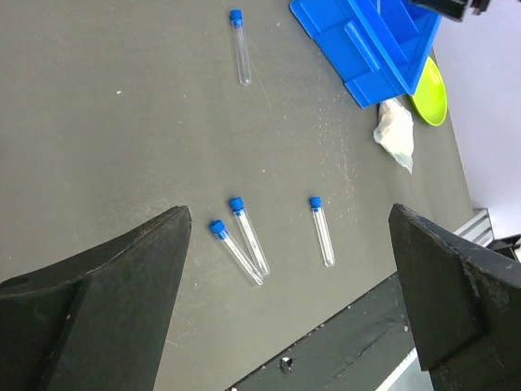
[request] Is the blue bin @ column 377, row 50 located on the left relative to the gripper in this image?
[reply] No
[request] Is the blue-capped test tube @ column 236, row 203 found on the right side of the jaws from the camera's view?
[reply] No
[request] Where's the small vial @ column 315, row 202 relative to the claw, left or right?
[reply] Right
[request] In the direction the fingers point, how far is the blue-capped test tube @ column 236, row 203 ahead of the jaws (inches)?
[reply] 5.0in
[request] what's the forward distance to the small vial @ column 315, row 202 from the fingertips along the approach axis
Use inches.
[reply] 6.8in
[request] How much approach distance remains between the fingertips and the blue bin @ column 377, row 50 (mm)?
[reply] 336mm
